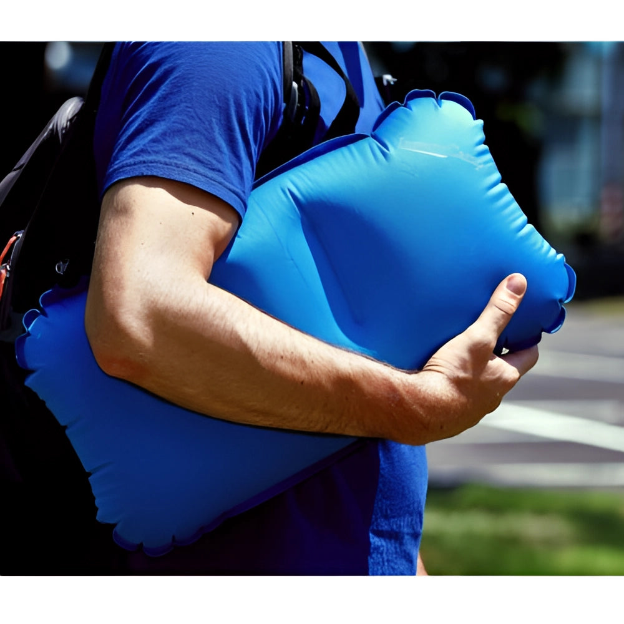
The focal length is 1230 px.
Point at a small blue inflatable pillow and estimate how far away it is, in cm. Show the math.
Pixel: (322, 278)
Endpoints: (90, 473), (495, 173)
Apparent span = √((495 - 90)² + (473 - 173)²) = 504 px
Real span ≈ 42.3 cm
Distance from the camera = focal length · real span / apparent span = 1230 · 42.3 / 504 = 103.2 cm
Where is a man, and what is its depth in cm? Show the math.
Pixel: (243, 349)
Endpoints: (130, 46), (389, 570)
Apparent span = √((389 - 130)² + (570 - 46)²) = 585 px
Real span ≈ 45.3 cm
Distance from the camera = focal length · real span / apparent span = 1230 · 45.3 / 585 = 95.2 cm
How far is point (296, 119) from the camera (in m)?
1.017
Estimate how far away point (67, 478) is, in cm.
107.2
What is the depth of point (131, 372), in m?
0.924
